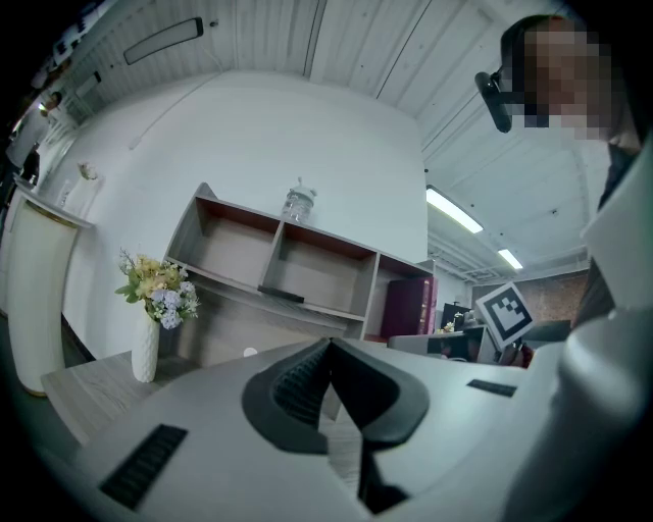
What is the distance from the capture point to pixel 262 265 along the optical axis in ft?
1.69

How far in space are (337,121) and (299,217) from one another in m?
0.81

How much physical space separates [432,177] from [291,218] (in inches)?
86.38

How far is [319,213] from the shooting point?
60.3cm

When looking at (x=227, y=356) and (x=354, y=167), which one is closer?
(x=227, y=356)

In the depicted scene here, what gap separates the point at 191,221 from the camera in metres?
0.40

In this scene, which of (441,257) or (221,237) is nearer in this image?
(221,237)

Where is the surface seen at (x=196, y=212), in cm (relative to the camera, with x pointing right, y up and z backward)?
(-43.1, 16.4, -40.8)

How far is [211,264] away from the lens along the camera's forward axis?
18.64 inches

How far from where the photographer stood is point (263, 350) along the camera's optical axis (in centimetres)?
45.7

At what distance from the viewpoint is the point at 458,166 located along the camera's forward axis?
136.6 centimetres

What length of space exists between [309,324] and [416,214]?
0.75 metres

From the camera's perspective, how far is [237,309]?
18.22 inches

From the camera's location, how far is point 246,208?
41.6cm

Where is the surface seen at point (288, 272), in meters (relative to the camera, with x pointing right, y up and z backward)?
(-0.135, -0.038, -0.529)

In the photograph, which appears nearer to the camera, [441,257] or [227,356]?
[227,356]

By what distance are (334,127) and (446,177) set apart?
179.1 cm

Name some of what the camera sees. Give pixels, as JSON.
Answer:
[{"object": "glass jar", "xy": [296, 203]}]
